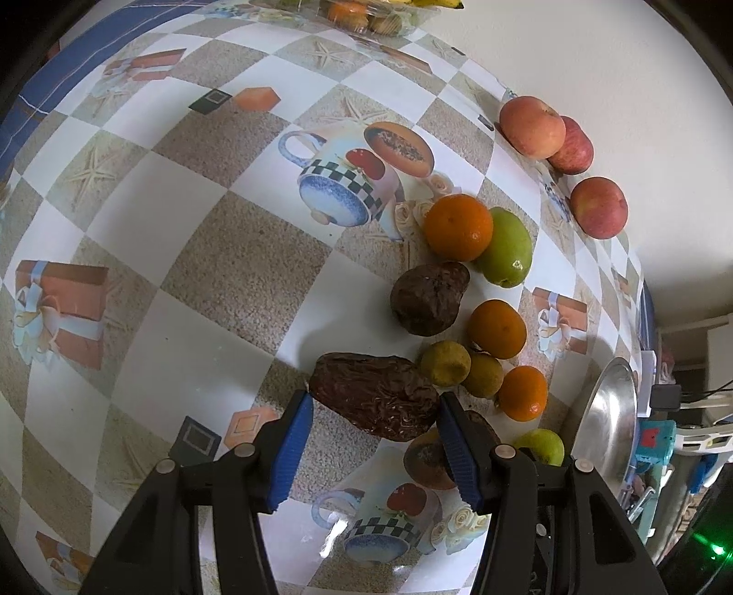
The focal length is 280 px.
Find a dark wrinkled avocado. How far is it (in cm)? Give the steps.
Pixel: (373, 395)
Edge pixels: (309, 378), (437, 409)
Apparent span = √((437 - 309)² + (409 - 378)²) = 132 px
True span ≈ 5.5 cm
Distance = focal length · true span / apparent span = 280 · 5.5 / 132 = 11.7 cm
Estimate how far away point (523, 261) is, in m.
0.150
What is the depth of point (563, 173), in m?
0.260
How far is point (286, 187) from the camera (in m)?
0.134
